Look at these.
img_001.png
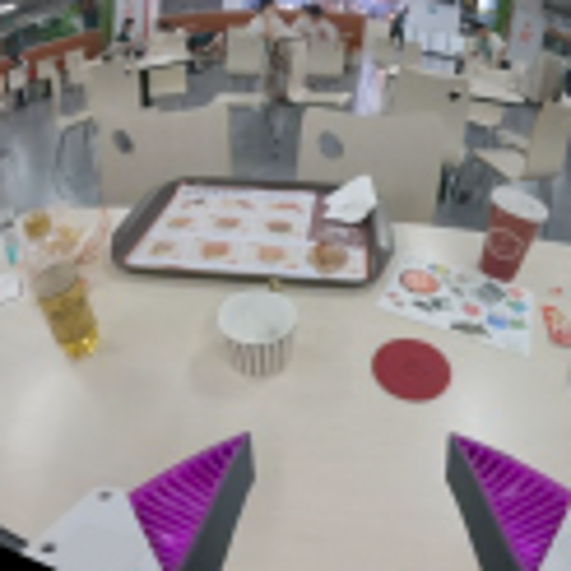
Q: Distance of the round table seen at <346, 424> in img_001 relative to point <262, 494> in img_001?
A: 111 millimeters
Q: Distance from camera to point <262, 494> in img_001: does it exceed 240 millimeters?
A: Yes
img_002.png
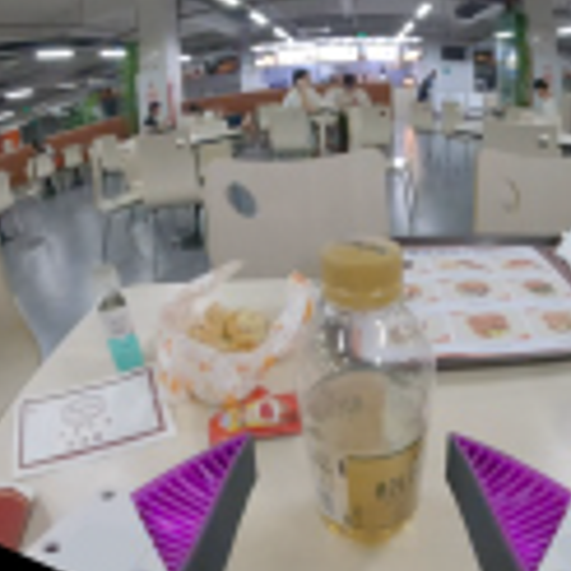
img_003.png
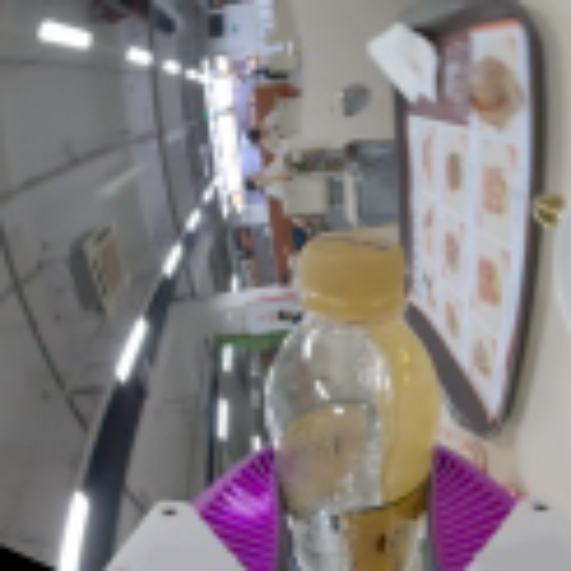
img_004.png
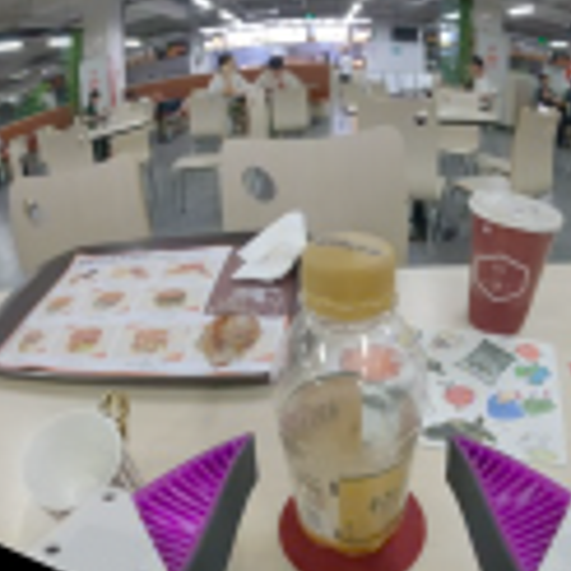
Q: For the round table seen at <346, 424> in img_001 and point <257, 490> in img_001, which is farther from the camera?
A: The round table seen at <346, 424> in img_001
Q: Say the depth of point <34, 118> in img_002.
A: 5966 millimeters
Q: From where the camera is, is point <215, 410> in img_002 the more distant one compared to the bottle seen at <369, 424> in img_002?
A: Yes
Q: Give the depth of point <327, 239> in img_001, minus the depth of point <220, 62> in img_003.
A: -5951 millimeters
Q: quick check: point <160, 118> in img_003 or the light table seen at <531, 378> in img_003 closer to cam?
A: The light table seen at <531, 378> in img_003
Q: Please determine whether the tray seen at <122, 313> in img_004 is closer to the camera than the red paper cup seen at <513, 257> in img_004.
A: No
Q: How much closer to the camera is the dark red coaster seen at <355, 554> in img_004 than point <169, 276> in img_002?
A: 2365 millimeters
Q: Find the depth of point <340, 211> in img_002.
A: 740 millimeters
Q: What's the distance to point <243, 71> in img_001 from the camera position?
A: 3553 millimeters
